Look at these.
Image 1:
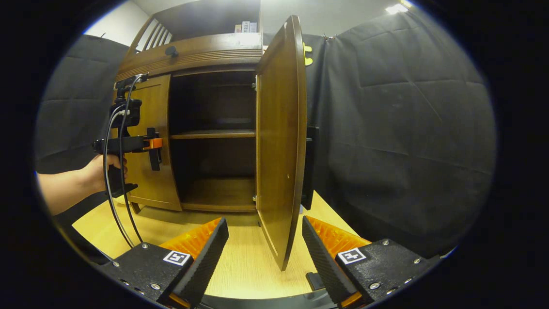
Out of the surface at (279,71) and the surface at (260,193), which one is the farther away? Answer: The surface at (260,193).
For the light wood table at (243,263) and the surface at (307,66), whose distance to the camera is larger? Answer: The surface at (307,66).
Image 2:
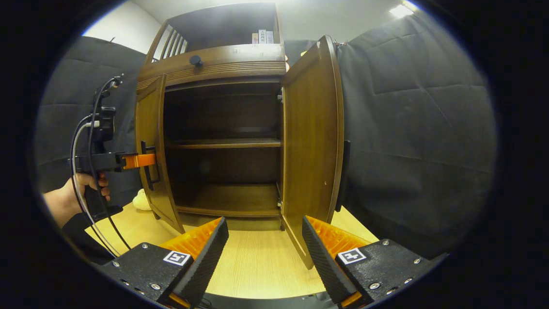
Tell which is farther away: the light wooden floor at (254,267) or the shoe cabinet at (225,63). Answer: The shoe cabinet.
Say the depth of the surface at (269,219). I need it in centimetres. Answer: About 57.9 cm.
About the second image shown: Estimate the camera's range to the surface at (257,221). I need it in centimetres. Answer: About 56.7 cm.
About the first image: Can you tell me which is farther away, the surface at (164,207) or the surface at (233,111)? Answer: The surface at (233,111).
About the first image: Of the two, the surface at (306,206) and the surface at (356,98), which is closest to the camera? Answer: The surface at (306,206).
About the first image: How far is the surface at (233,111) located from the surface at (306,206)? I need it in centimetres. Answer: About 58.3 cm.
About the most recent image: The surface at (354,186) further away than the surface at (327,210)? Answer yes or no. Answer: Yes.
